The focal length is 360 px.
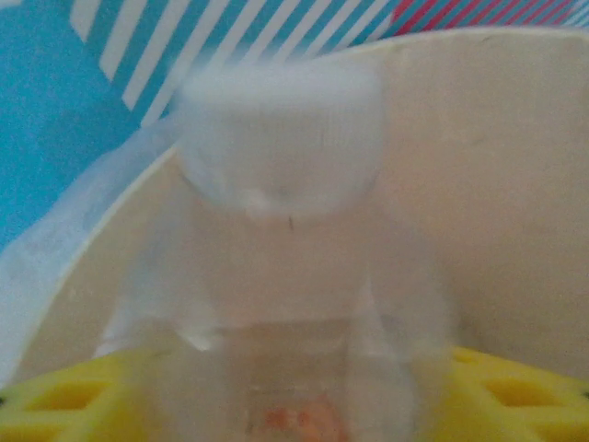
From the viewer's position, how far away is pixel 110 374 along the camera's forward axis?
2.78 inches

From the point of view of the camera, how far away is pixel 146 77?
0.10m

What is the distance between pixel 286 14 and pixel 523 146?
109mm

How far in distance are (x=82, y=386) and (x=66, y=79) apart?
0.239ft

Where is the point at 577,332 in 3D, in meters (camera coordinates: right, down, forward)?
(0.165, 0.063, 0.205)

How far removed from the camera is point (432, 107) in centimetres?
13.4

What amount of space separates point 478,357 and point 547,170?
0.364ft

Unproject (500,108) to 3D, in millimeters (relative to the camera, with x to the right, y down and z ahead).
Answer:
(78, -42, 132)

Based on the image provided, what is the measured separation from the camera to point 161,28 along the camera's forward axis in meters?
0.09

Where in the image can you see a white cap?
[276,157]

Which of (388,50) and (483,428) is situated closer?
(483,428)

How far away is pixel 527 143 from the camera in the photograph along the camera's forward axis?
14.3 centimetres

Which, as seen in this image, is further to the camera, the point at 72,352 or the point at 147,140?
the point at 147,140

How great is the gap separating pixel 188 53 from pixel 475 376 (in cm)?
10.3

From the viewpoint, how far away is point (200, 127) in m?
0.11

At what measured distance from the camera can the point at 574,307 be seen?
198 mm

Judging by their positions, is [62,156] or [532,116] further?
[532,116]

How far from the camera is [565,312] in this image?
0.670 ft
